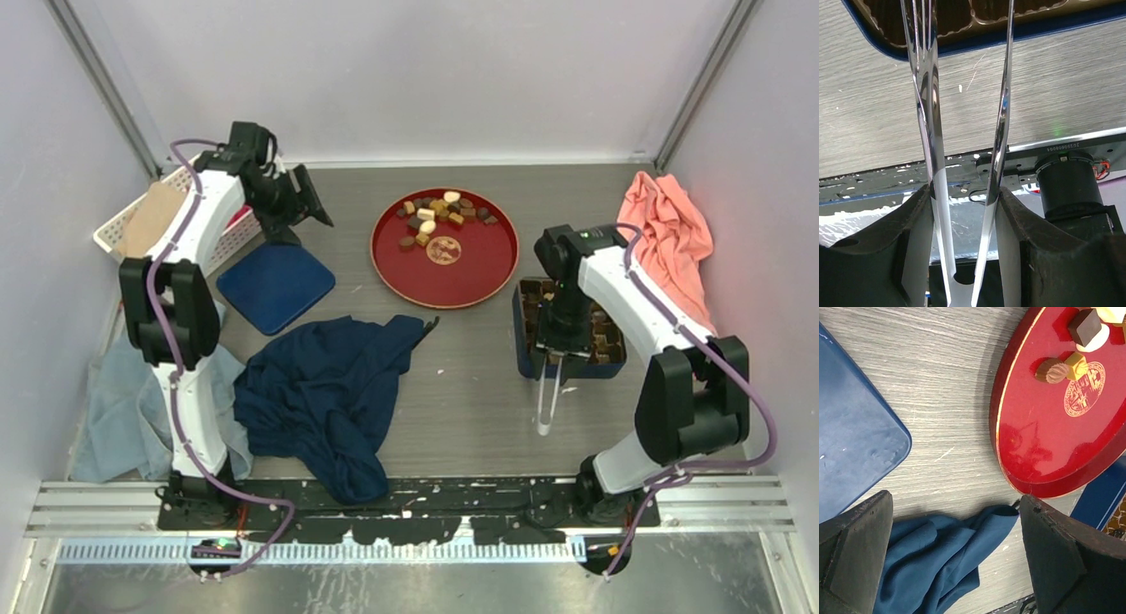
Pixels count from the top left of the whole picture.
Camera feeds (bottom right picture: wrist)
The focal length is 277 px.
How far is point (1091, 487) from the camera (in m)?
0.479
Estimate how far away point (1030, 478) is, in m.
0.384
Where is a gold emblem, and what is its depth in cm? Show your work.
Pixel: (1084, 389)
Edges: (1065, 411), (1104, 371)
Size in pixels = sqrt((1104 - 1065)^2 + (411 - 371)^2) = 56 px
Physical size: about 7.0 cm
Distance = focal length * physical size / size in pixels = 277 * 7.0 / 56 = 34.6 cm
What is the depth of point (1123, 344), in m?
0.336
